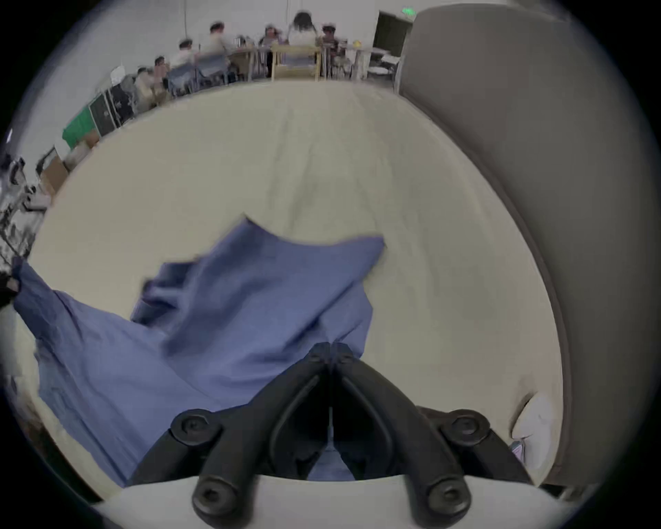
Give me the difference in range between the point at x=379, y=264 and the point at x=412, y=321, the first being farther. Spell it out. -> one inch
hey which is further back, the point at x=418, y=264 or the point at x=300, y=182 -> the point at x=300, y=182
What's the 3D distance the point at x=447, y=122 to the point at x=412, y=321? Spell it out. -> twenty-four inches
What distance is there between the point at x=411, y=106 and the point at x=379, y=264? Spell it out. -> twenty-seven inches
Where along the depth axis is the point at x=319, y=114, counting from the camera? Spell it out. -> fourteen inches
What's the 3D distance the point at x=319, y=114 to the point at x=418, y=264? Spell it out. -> sixteen inches
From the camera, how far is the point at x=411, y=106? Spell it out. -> twenty inches
